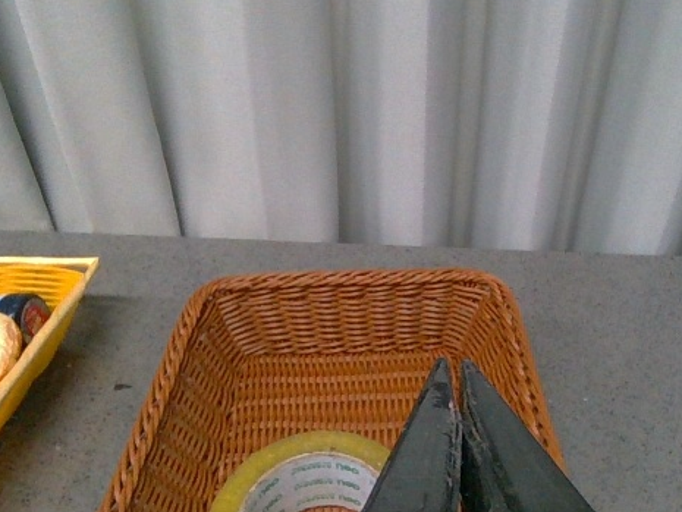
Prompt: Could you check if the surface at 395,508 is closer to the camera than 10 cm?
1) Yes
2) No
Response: 1

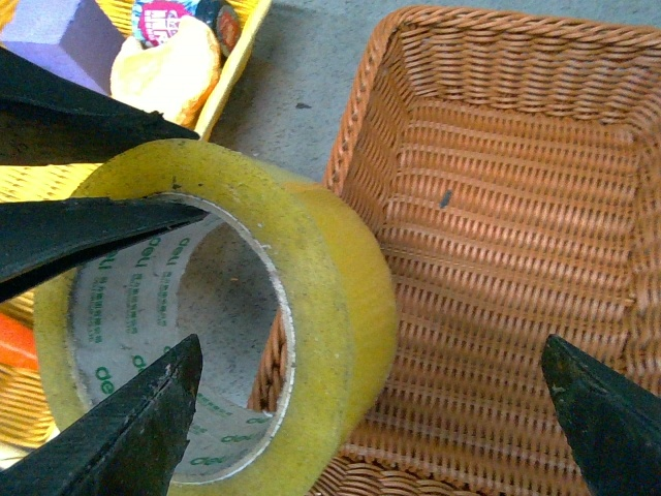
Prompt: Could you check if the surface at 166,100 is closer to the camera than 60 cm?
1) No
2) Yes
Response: 2

